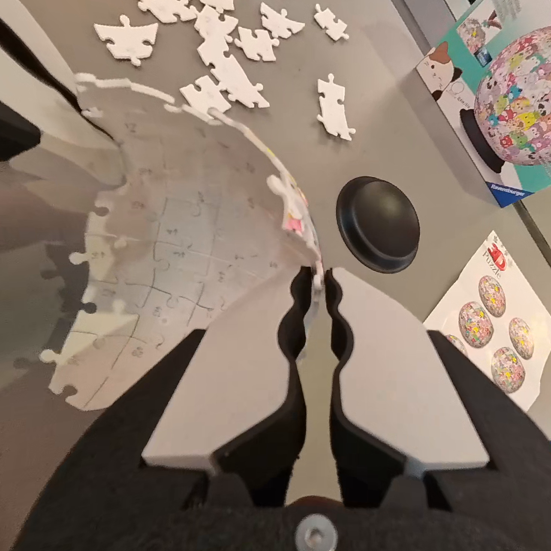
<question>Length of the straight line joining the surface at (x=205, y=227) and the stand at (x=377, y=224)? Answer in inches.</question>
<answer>Around 6.3 inches.</answer>
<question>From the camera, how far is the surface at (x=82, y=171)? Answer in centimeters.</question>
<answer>It's roughly 13.0 centimeters from the lens.</answer>
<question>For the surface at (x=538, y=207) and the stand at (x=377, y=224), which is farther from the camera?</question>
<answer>The more distant is the surface at (x=538, y=207).</answer>
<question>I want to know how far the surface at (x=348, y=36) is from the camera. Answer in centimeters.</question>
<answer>The camera is 35.2 centimeters from the surface at (x=348, y=36).</answer>
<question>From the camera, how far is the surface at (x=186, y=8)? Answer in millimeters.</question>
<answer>Depth: 284 millimeters.</answer>
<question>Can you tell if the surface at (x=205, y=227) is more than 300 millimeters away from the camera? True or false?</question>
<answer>false</answer>
